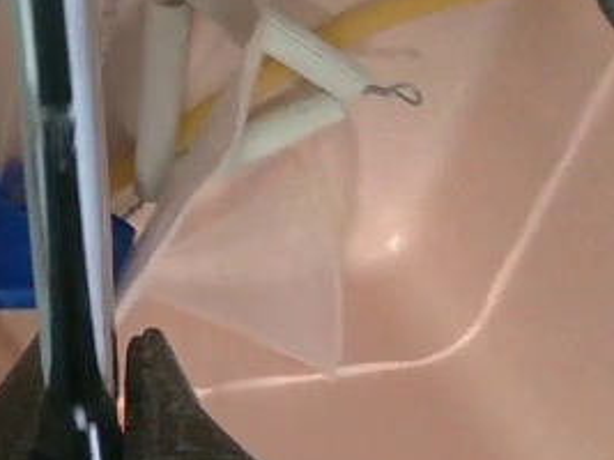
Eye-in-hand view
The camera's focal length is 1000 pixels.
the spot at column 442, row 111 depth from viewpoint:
300 millimeters
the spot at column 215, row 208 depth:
291 millimeters
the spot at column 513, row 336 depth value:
301 millimeters
